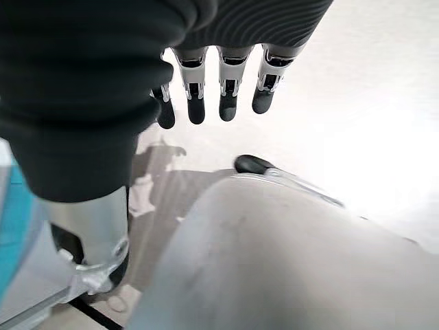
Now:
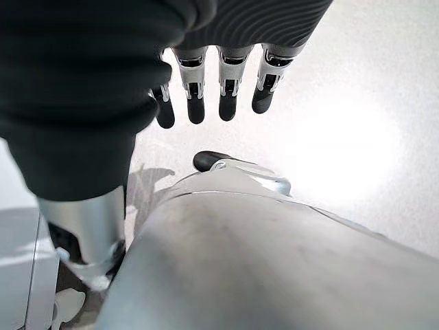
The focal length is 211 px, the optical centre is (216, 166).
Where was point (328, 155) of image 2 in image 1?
[378, 180]
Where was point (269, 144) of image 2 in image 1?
[317, 157]
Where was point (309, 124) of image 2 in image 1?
[364, 145]
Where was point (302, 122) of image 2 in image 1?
[358, 141]
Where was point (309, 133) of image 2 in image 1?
[362, 154]
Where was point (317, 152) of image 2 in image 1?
[367, 174]
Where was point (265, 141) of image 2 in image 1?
[313, 154]
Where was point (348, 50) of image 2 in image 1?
[424, 72]
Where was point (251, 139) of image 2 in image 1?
[299, 150]
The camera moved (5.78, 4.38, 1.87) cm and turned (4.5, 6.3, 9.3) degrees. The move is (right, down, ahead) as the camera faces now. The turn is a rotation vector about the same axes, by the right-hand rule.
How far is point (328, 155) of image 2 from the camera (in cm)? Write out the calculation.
Same point in image 1: (378, 180)
Lens distortion: small
With the camera's turn undone = (378, 180) rotated by (-4.5, -6.3, -9.3) degrees = (346, 172)
Parallax in x = 346 − 328 = 18 px
Pixels from centre = 346 − 216 = 130 px
Depth = (focal length × move right − pixels from centre × move ahead) ÷ parallax = (211 × 5.78 − 130 × 1.87) ÷ 18 = (1219.58 − 243.1) ÷ 18 = 976.48 ÷ 18 = 54.2 cm
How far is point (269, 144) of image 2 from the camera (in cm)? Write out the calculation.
Same point in image 1: (317, 157)
Lens distortion: small
With the camera's turn undone = (317, 157) rotated by (-4.5, -6.3, -9.3) degrees = (288, 160)
Parallax in x = 288 − 269 = 19 px
Pixels from centre = 288 − 216 = 72 px
Depth = (focal length × move right − pixels from centre × move ahead) ÷ parallax = (211 × 5.78 − 72 × 1.87) ÷ 19 = (1219.58 − 134.64) ÷ 19 = 1084.94 ÷ 19 = 57.1 cm
